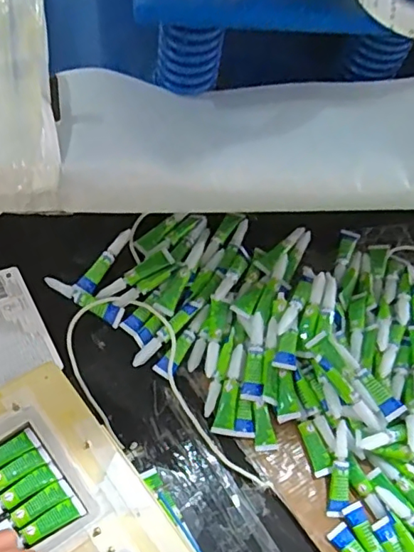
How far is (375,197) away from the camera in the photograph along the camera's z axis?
45.0 cm

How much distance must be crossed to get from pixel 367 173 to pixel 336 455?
22.7cm

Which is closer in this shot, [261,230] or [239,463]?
[239,463]

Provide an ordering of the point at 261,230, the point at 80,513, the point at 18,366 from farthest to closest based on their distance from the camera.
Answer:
the point at 261,230
the point at 18,366
the point at 80,513

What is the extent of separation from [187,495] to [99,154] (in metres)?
0.28

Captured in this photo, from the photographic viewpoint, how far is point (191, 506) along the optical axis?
0.43 m

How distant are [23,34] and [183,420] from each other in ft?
1.08

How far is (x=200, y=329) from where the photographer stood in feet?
1.65

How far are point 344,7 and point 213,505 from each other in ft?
1.23

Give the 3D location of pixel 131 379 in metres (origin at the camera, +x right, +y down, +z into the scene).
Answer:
(-0.069, 0.096, 0.476)

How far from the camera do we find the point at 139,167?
0.39m

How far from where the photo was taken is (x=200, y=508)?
1.405ft

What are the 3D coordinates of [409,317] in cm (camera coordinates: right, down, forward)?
(18.8, 4.5, 53.6)

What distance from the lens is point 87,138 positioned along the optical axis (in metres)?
0.39

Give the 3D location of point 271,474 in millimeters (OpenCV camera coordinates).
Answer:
(56, 175, 453)

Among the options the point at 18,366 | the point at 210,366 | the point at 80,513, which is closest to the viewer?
the point at 80,513

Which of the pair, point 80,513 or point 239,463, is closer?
point 80,513

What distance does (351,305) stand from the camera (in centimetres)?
54.4

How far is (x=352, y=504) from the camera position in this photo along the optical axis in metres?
0.44

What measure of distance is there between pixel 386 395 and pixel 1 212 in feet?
1.14

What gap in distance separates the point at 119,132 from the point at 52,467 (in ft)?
0.83

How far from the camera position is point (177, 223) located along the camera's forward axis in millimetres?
565
